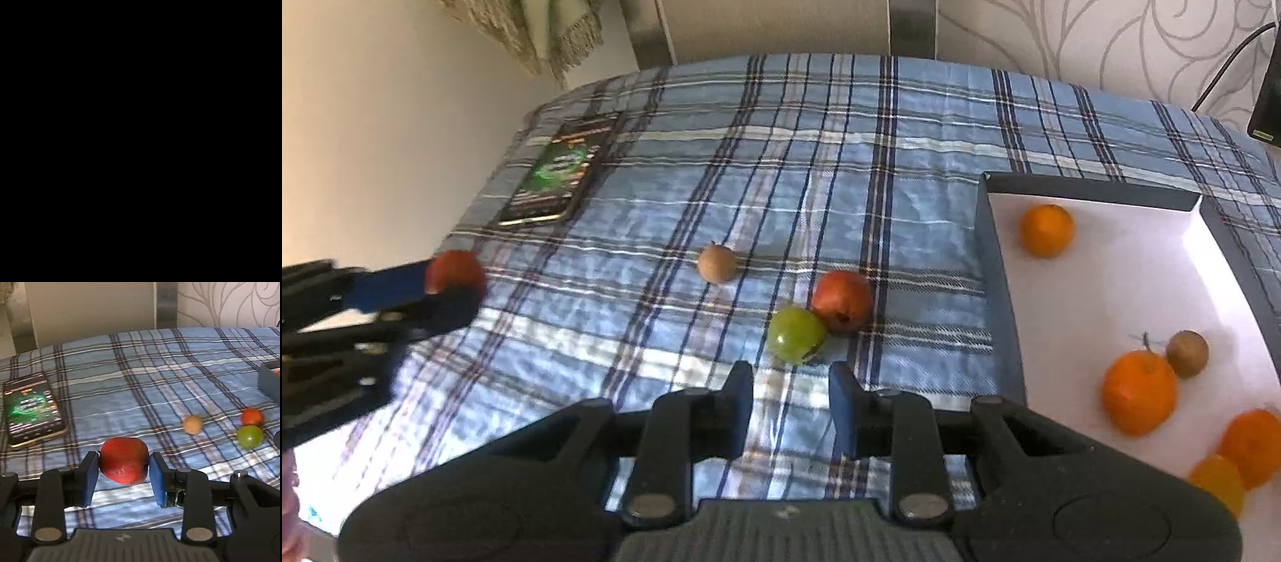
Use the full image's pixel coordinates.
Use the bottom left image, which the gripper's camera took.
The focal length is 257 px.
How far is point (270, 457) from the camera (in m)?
0.261
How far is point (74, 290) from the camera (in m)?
0.529
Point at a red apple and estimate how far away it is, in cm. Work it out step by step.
Pixel: (123, 465)
Edges: (123, 484), (125, 437)
Size in pixels = √((125 − 123)² + (484 − 437)²) = 47 px
Actual size ≈ 2.9 cm
Depth = focal length × actual size ÷ size in pixels = 257 × 2.9 ÷ 47 = 15.9 cm
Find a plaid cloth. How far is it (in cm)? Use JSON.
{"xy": [159, 361], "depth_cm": 45.5}
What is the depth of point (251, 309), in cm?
70.1
